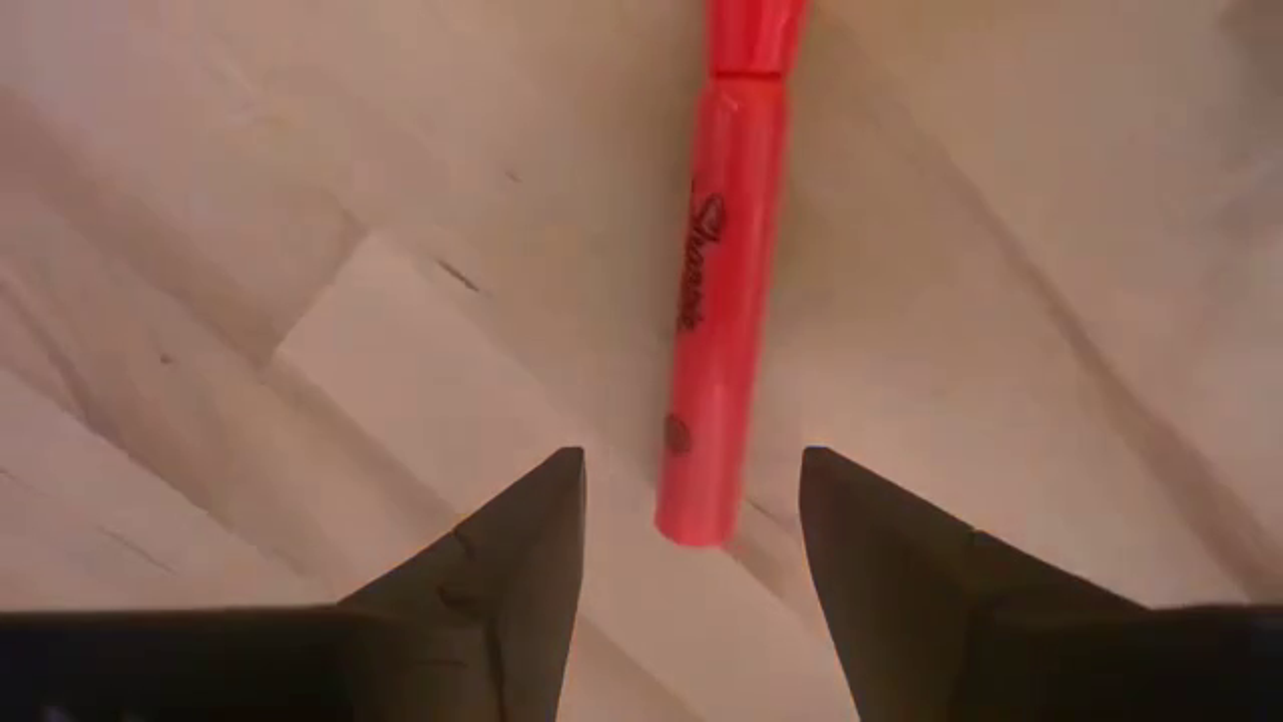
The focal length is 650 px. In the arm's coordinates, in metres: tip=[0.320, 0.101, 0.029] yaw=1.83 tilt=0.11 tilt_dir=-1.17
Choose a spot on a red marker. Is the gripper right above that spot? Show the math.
Red marker: at (732, 323)
Spot straight below the gripper: (701, 412)
Gap right in the picture ≈ 0.005 m
Gap up in the picture ≈ 0.019 m
Picture right, in the arm's axes = (cos(yaw), sin(yaw)) = (cos(1.83), sin(1.83)) = (-0.256, 0.967)
Picture up, in the arm's axes = (-sin(yaw), cos(yaw)) = (-0.967, -0.256)
Move = gap right * picture right + gap up * picture up = 0.005 * (-0.256, 0.967) + 0.019 * (-0.967, -0.256) = (-0.020, 0.000) m
Goal = tip + move = (0.320, 0.101) + (-0.020, 0.000) = (0.300, 0.101) m
Length of the move = sqrt((-0.020)^2 + 0.000^2) = 0.02000 m
Lined up (within 0.02 m)? 0.02000 >= 0.02, so no
